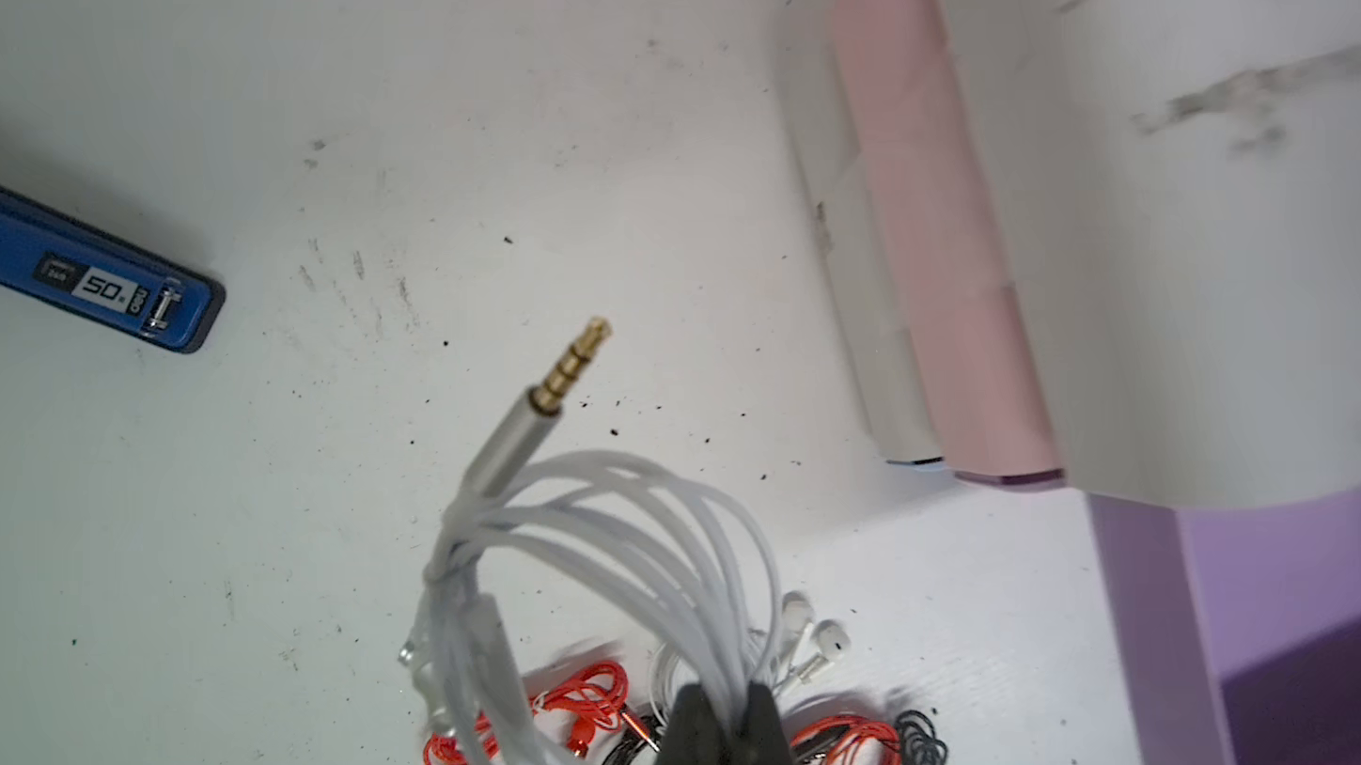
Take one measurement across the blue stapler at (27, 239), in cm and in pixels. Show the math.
Real size ≈ 3.9 cm
Opposite edges: (8, 287), (41, 205)
Size in pixels = √((41 − 8)² + (287 − 205)²) = 88 px
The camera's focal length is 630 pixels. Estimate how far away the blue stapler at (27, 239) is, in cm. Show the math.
Depth = focal length × real size / size in pixels = 630 × 3.9 / 88 = 27.9 cm
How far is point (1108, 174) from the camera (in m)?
0.148
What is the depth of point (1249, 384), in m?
0.136
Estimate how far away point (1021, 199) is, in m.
0.177
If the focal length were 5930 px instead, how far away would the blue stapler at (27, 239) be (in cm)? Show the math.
Depth = focal length × real size / size in pixels = 5930 × 3.9 / 88 = 262.8 cm
